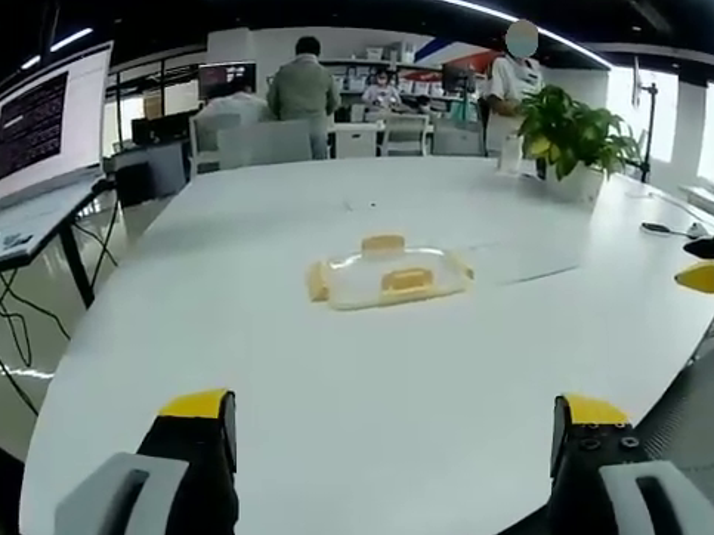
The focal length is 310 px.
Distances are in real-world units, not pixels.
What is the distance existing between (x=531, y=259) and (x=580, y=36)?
614.7cm

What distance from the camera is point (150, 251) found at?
47.7cm

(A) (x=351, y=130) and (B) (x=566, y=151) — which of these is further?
(A) (x=351, y=130)

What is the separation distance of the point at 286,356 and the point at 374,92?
518.7cm

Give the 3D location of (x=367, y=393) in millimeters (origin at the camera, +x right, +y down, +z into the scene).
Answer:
(6, 103, 240)

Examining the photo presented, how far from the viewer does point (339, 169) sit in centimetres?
100.4

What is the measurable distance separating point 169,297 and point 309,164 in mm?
852

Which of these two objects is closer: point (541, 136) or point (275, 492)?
point (275, 492)

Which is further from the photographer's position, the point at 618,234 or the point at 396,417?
the point at 618,234

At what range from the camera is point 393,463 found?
0.602 ft

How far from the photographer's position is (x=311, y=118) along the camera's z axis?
7.679 feet

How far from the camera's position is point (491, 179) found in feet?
3.00

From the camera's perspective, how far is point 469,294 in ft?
1.18

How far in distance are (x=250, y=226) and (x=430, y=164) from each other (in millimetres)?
769

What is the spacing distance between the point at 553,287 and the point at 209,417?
0.42m

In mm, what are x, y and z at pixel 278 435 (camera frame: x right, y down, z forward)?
(-62, 124, 205)

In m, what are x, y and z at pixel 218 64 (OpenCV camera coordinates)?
(-1.569, -2.110, 2.587)

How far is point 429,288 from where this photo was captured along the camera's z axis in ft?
1.18

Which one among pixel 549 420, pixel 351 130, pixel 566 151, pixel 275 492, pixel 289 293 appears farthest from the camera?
pixel 351 130

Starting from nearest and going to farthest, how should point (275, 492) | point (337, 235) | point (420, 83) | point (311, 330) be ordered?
point (275, 492) < point (311, 330) < point (337, 235) < point (420, 83)

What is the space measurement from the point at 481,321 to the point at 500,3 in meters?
5.55

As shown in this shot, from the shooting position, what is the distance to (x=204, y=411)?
0.09 meters

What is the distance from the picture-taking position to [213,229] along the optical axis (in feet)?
1.82
